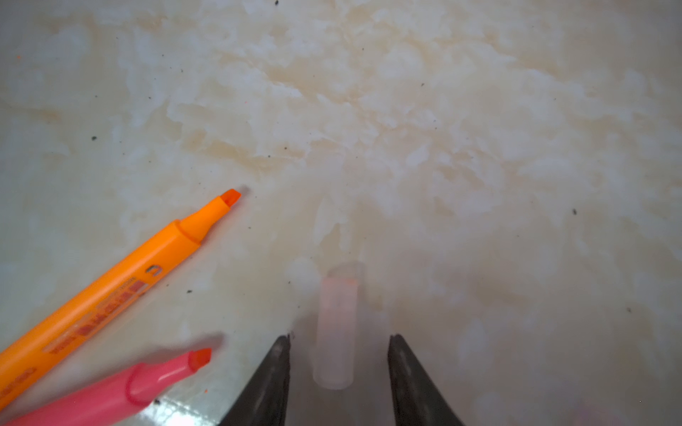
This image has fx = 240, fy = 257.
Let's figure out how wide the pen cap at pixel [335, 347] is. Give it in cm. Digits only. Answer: 1.6
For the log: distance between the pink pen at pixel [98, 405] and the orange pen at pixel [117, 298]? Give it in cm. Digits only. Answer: 3.4
